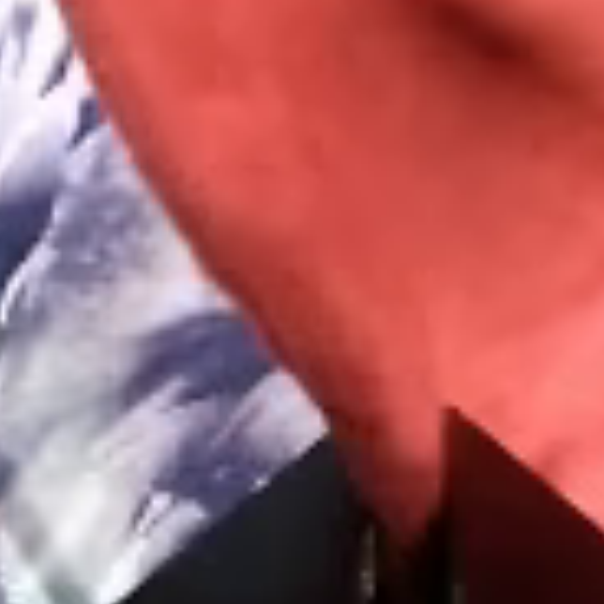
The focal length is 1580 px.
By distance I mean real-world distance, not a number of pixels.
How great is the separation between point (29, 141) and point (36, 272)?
1.8 cm

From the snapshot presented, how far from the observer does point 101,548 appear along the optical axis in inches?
8.05

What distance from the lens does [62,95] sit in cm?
15.6

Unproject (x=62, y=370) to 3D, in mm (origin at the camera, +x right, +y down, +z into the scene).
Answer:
(-27, 8, 181)

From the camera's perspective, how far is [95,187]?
0.543 feet

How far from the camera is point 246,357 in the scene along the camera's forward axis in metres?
0.20

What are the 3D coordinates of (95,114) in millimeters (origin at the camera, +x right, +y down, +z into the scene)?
(-21, -19, 159)

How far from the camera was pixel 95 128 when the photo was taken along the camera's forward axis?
6.33 inches

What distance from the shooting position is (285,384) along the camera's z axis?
0.671 ft

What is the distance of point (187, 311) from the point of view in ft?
0.61

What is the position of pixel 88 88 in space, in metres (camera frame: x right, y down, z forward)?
(-0.021, -0.021, 0.157)

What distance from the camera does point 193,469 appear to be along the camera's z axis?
0.672ft

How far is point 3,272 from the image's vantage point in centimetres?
16.7
